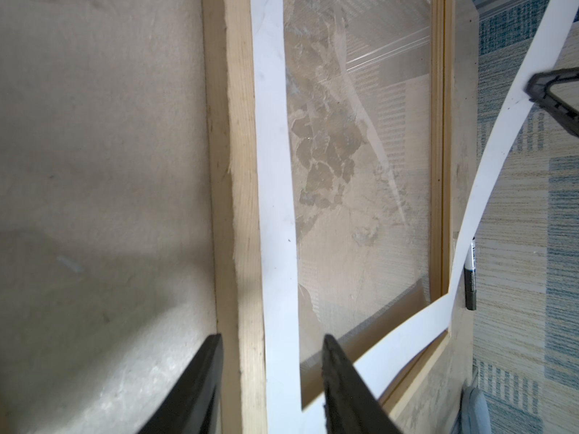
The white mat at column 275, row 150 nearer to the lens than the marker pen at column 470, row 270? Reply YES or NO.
YES.
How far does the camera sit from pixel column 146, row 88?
I'd estimate 0.094 m.
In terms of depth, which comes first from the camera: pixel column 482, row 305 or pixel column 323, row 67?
The closer one is pixel column 323, row 67.
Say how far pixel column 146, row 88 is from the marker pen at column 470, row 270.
I'd say 0.563 m.
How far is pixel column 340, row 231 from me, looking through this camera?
Pixel column 340, row 231 sits about 0.195 m away.
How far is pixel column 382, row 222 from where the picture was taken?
0.244 m from the camera.
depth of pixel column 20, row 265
Looks like 0.072 m.
